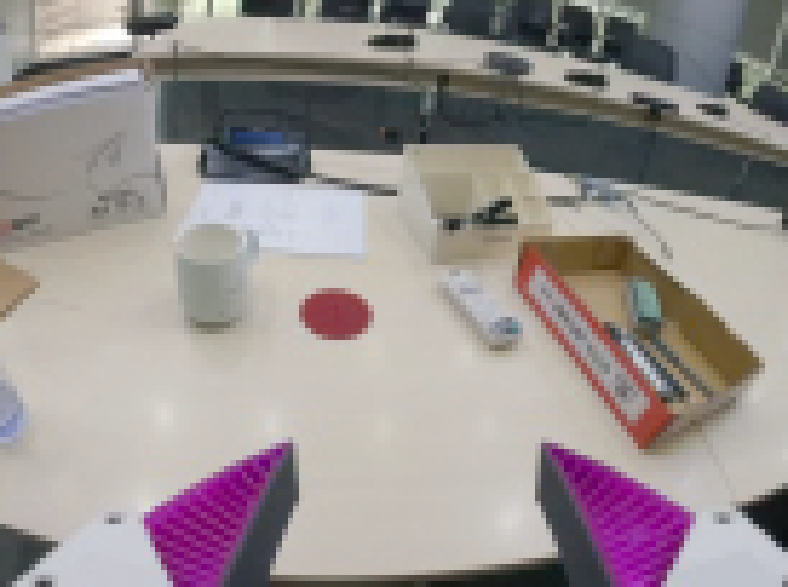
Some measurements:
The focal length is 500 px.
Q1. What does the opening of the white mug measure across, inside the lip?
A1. 0.074 metres.

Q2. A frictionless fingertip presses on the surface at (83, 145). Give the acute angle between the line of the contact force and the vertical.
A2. 89 degrees.

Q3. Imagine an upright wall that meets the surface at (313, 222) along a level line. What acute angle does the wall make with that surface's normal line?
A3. 0 degrees.

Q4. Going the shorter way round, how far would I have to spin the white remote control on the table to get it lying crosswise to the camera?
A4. 59 degrees.

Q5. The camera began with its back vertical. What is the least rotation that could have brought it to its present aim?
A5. 38 degrees.

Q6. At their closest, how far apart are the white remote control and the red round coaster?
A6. 0.106 metres.

